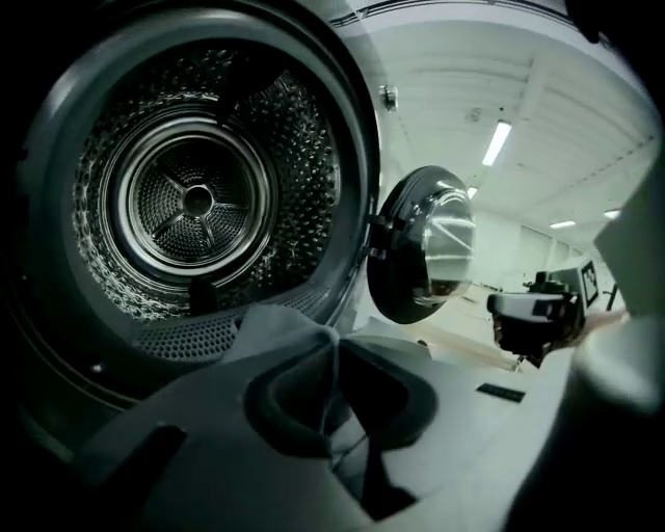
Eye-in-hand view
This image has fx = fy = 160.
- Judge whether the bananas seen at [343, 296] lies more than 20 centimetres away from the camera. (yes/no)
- bananas not found
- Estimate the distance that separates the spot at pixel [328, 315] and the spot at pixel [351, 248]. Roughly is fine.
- 14 centimetres
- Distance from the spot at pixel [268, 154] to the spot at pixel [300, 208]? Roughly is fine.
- 23 centimetres
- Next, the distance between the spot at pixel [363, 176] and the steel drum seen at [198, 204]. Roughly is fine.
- 49 centimetres
